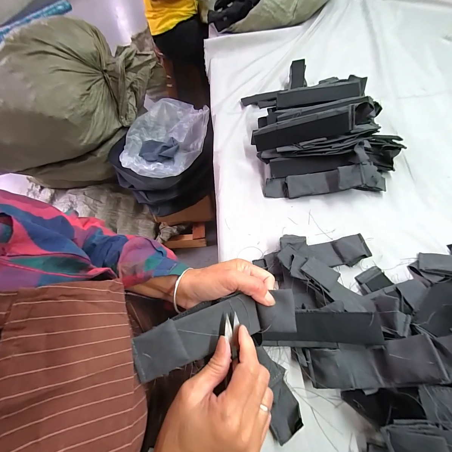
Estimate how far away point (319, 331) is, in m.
0.292
